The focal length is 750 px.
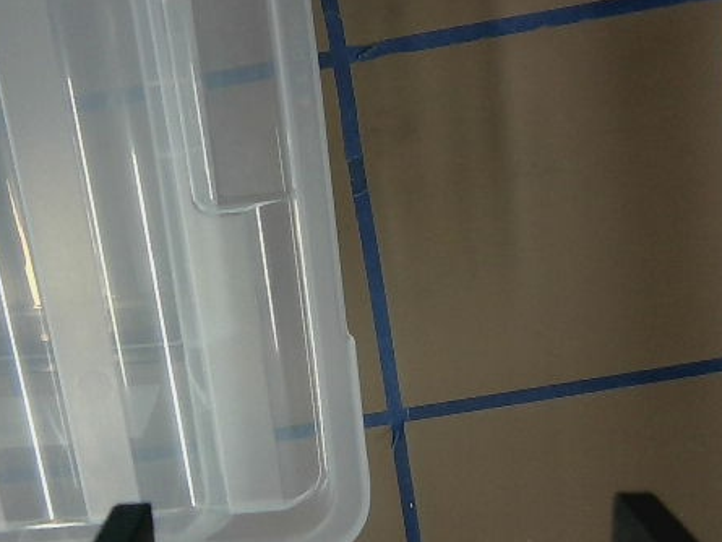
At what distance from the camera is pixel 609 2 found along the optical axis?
447mm

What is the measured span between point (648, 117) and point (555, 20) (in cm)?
8.3

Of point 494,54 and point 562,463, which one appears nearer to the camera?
point 494,54

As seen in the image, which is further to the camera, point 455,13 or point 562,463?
point 562,463

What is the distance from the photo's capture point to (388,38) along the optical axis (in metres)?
0.446

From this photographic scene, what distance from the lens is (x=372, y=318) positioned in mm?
495

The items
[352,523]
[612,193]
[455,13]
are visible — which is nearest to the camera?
[352,523]

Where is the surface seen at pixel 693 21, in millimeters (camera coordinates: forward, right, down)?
(453, 197, -148)

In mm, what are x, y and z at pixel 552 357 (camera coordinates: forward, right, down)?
(509, 126, 57)

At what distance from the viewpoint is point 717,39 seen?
456mm

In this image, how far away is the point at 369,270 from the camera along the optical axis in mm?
485

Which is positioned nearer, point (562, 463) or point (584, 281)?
point (584, 281)

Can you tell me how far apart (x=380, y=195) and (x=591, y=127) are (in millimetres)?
135

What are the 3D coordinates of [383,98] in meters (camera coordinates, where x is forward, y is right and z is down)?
(0.455, 0.014, -0.105)

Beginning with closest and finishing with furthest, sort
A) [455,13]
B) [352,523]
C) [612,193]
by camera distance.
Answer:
[352,523], [455,13], [612,193]

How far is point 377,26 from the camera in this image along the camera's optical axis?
44.3cm

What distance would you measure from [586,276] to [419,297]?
0.354ft

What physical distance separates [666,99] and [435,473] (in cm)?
28.5

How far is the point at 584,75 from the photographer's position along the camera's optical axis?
45.8cm

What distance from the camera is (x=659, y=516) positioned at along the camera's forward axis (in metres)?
0.137

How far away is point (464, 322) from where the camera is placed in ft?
1.635

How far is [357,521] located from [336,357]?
0.233ft

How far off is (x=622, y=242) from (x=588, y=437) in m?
0.137
